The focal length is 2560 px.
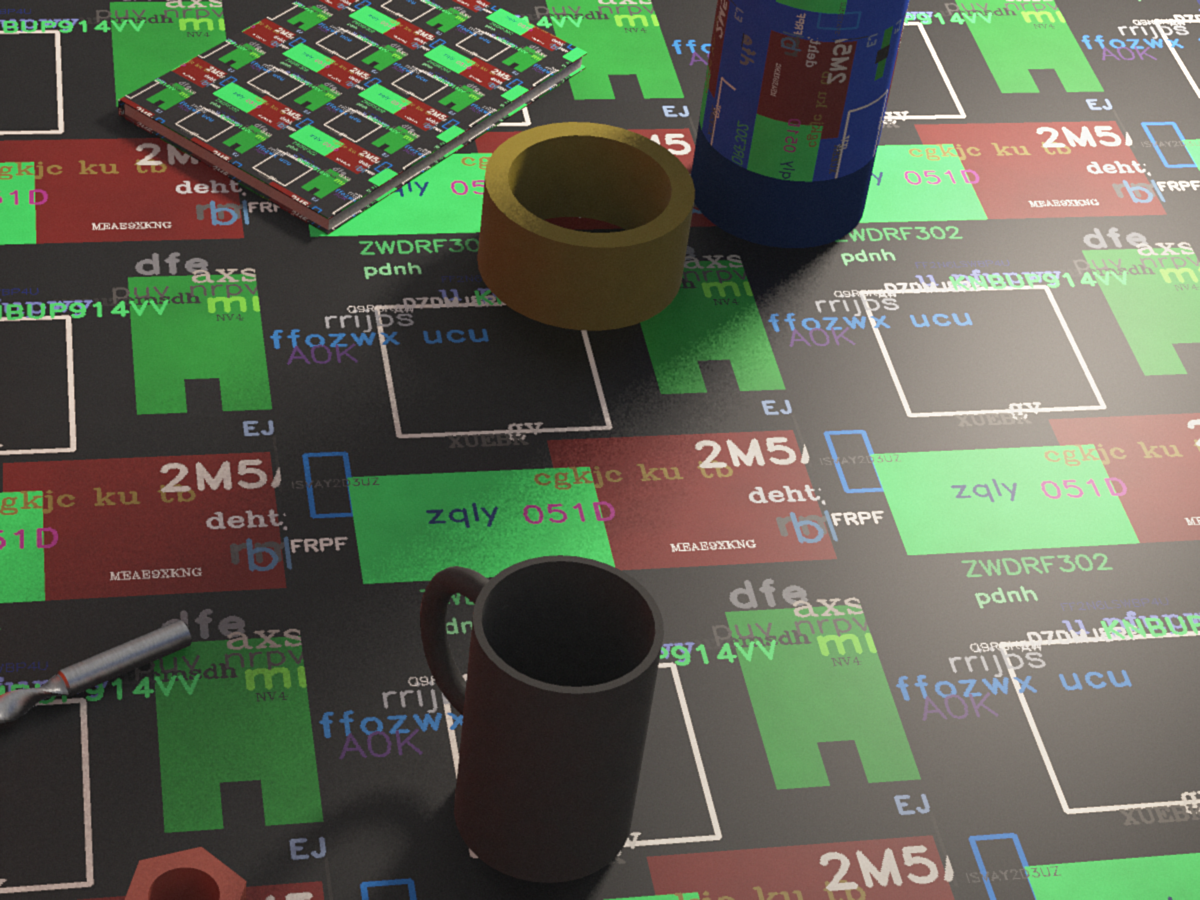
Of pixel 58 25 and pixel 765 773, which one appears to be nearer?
pixel 765 773

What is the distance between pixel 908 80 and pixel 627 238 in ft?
0.910

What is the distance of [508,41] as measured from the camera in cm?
132.9

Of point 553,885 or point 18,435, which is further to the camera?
point 18,435

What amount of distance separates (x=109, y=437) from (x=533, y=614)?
0.252 meters

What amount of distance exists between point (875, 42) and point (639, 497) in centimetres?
24.6

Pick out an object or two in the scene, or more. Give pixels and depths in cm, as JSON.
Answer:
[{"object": "mug", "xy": [538, 736], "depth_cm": 88.2}]

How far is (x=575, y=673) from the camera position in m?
0.952

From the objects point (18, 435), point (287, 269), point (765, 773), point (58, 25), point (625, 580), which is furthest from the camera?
point (58, 25)

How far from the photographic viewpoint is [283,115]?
125.9cm

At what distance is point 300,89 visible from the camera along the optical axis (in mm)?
1277

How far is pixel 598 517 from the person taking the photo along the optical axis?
1.082m

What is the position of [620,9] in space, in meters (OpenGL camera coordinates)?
(0.011, 0.238, -1.382)

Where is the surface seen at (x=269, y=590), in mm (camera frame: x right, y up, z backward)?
(-133, -57, -1030)

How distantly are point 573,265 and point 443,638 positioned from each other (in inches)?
9.89

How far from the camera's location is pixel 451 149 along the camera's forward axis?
1266 millimetres

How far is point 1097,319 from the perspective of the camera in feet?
4.004

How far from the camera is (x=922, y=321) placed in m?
1.205
